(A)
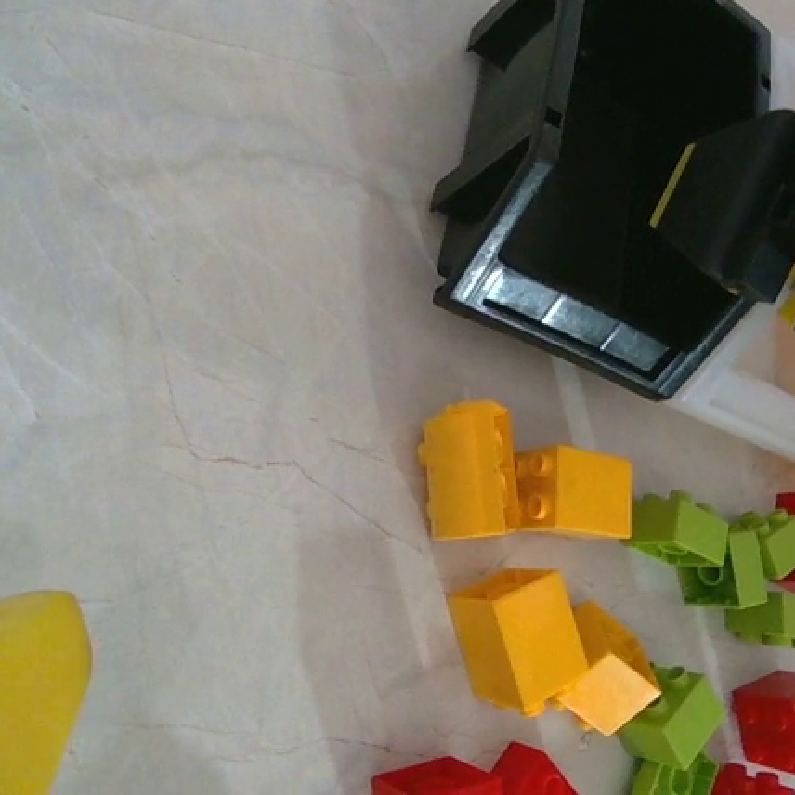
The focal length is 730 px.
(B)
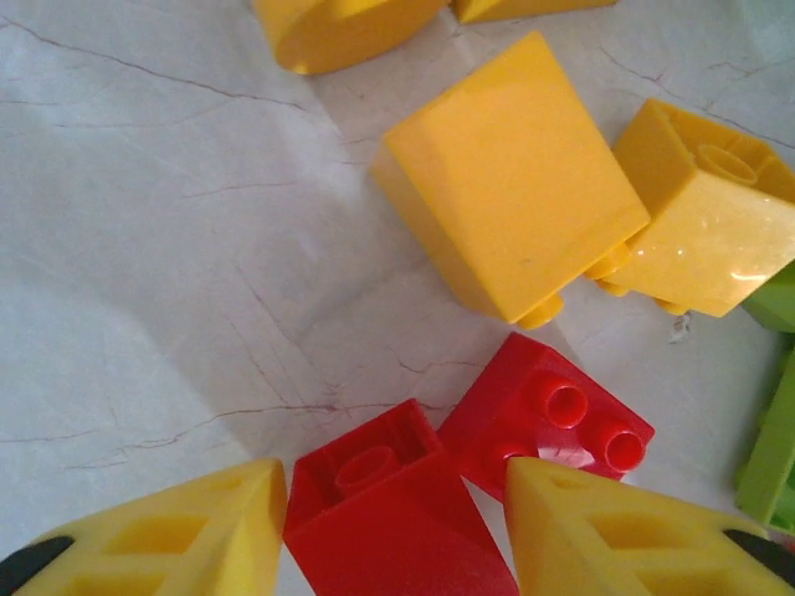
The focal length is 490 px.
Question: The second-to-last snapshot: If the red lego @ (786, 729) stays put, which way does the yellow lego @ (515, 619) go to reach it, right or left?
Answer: Right

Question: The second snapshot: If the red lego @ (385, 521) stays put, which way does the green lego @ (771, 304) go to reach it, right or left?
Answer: Left

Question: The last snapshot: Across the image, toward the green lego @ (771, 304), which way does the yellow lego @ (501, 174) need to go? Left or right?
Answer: Right

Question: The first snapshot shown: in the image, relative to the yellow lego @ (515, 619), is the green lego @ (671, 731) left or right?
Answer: Right

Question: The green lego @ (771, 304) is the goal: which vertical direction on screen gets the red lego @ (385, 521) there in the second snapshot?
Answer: Up

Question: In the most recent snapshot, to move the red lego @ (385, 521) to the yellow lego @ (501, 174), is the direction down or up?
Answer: Up

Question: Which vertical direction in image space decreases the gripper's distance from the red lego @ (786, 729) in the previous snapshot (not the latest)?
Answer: Down

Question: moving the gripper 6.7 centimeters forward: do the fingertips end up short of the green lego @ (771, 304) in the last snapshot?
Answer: No

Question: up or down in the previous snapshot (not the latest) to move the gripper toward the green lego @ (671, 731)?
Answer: Down

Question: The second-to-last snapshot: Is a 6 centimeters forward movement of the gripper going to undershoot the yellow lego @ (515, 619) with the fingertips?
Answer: Yes

